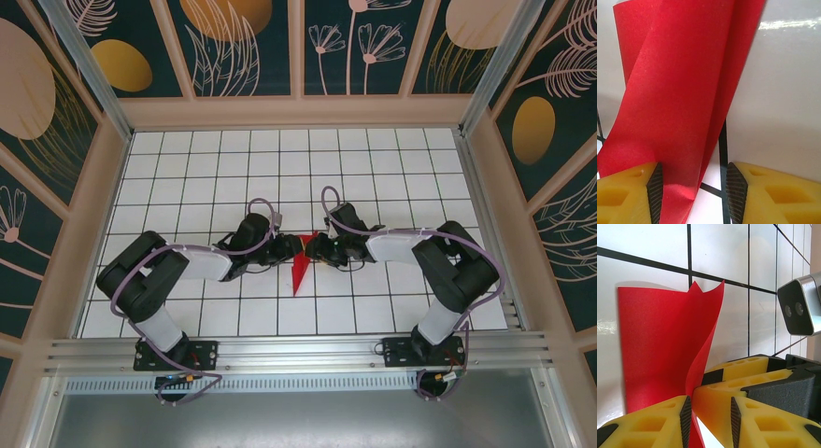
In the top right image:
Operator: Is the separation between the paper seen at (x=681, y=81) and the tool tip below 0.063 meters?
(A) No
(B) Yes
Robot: B
